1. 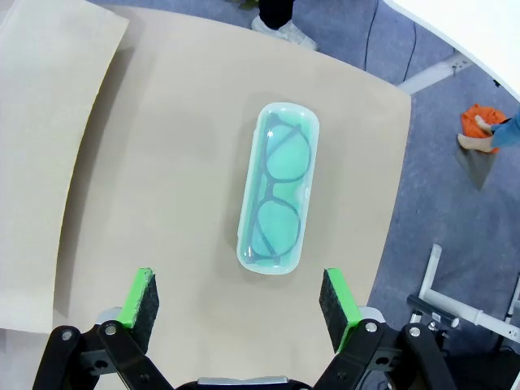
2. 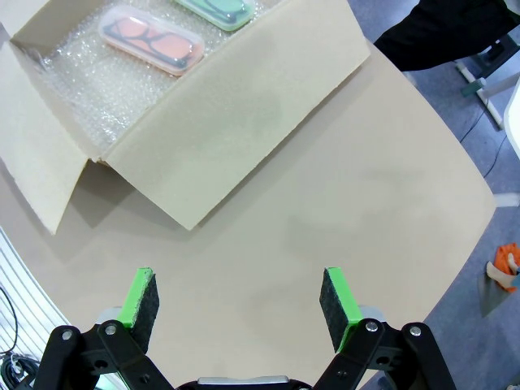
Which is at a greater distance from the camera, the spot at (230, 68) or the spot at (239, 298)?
It would be the spot at (239, 298).
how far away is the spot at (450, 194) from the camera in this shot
I'd say 15.1 inches.
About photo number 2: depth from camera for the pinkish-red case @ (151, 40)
About 13.7 inches from the camera.
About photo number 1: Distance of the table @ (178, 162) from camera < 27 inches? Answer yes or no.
yes
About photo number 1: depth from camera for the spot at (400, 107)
Maybe 12.5 inches.
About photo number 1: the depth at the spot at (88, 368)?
The depth is 3.1 inches.
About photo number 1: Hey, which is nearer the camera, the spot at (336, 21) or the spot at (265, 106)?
The nearer one is the spot at (265, 106).
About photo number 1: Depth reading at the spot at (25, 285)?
I'd estimate 8.3 inches.
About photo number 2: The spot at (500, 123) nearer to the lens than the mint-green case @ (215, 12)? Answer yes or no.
no
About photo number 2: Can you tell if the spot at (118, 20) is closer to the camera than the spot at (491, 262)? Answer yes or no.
yes
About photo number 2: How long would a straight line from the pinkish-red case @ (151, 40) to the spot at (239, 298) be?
Just about 14.5 inches.
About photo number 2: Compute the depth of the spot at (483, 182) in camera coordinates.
15.4 inches or so.
